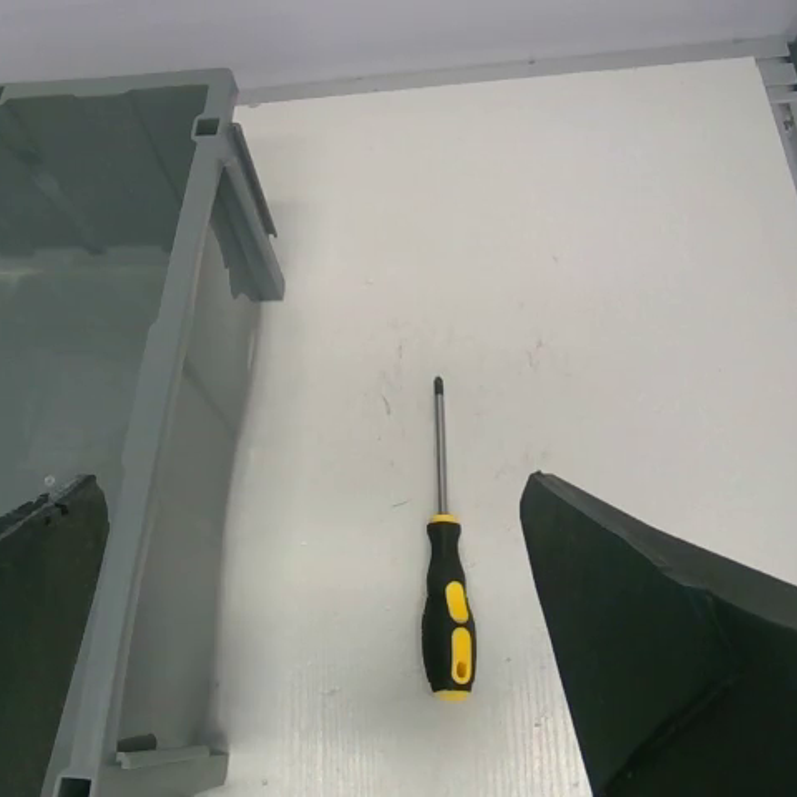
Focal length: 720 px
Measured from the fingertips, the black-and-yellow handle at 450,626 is 27.4 centimeters away.
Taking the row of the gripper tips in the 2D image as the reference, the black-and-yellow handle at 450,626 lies below it.
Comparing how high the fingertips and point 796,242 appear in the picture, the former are lower.
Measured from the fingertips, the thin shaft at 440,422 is 32.9 centimeters away.
